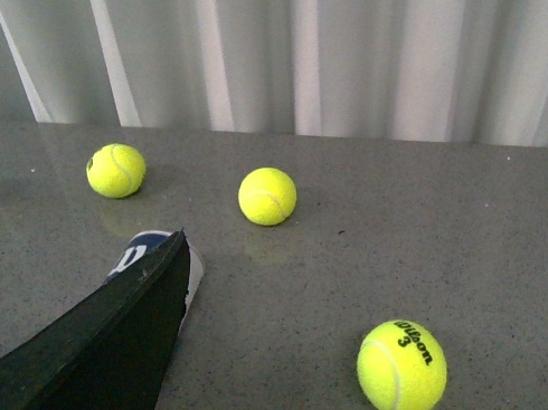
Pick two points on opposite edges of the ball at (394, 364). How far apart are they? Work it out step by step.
Real size ≈ 6.7 cm
Endpoints: (357, 364), (446, 364)
Size in the image = 446 - 357 = 89 px
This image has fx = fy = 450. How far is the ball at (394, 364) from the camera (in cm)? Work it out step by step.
Depth = focal length · real size / size in the image = 450 · 6.7 / 89 = 33.9 cm
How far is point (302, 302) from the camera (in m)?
0.437
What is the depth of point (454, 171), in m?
0.653
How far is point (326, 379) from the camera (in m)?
0.367
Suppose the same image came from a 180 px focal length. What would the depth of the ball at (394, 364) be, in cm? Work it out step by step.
Depth = focal length · real size / size in the image = 180 · 6.7 / 89 = 13.6 cm
